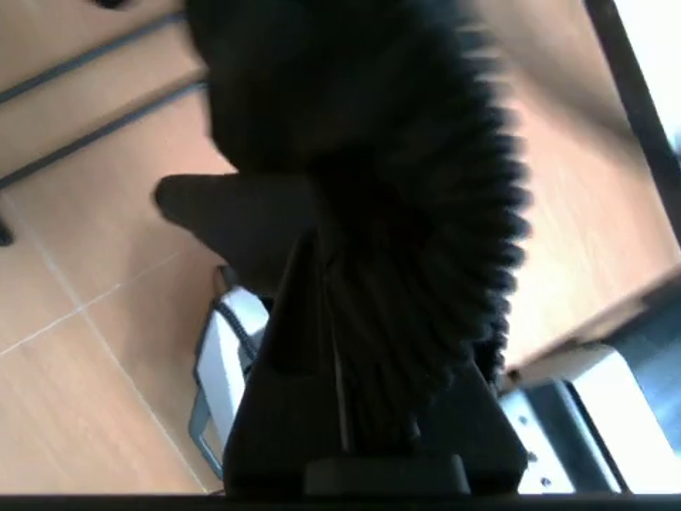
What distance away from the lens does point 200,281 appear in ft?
3.819

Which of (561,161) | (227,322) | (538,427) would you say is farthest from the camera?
(561,161)

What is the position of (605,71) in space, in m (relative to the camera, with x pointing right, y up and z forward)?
(0.804, 0.562, 1.469)

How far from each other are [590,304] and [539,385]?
1.299m

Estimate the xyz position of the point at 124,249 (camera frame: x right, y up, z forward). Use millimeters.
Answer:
(-528, 17, 1104)

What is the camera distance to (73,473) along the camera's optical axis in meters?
1.105

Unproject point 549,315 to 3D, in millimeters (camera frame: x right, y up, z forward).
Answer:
(648, -187, 1497)

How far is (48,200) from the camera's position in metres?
1.046

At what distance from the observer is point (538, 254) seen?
4.792 ft

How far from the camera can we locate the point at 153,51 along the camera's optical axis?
1.089 m

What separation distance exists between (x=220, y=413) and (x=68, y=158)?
2.248 feet

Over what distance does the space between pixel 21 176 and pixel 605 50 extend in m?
1.657

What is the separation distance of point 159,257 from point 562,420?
0.977 meters

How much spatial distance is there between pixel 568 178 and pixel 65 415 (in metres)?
1.542

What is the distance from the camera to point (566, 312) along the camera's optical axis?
1.514 m

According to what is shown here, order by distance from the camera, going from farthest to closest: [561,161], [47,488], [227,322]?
[561,161], [47,488], [227,322]

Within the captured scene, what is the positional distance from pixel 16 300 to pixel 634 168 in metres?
1.808

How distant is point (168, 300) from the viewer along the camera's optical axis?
3.751ft

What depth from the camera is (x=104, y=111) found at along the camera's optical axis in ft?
3.508

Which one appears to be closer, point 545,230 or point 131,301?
point 131,301

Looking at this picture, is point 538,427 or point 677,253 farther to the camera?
point 677,253

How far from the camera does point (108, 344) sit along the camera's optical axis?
110.9cm

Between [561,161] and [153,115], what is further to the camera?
[561,161]
